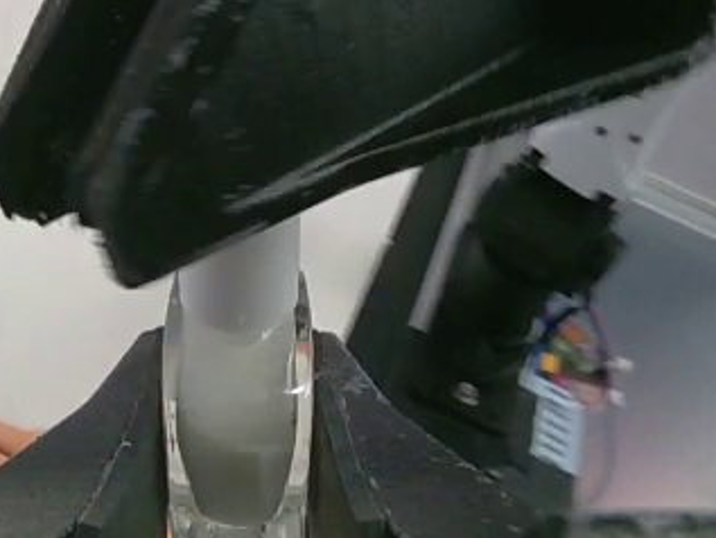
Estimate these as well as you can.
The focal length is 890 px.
In this image, the depth of point <493, 500> is roughly nine centimetres.
Point <660, 446> lies at roughly sixty-three centimetres from the camera.
Measured from the camera, point <163, 380> is twelve centimetres away.
The 3D distance between point <385, 267> and point <163, 380> comes to fifty-four centimetres.
